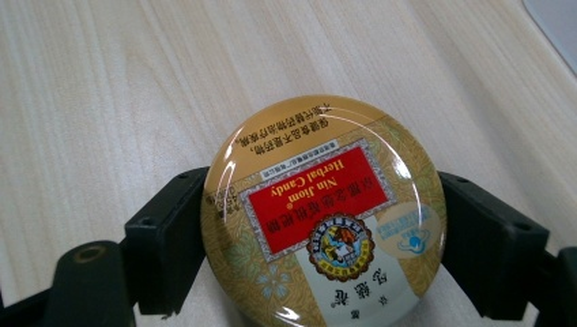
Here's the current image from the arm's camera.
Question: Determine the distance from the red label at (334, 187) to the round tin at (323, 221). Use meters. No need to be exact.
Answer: around 0.01 m

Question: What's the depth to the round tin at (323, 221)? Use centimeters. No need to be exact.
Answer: around 8 cm

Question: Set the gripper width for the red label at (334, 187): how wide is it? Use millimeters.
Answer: around 13 mm

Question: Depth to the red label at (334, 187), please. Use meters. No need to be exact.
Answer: around 0.08 m

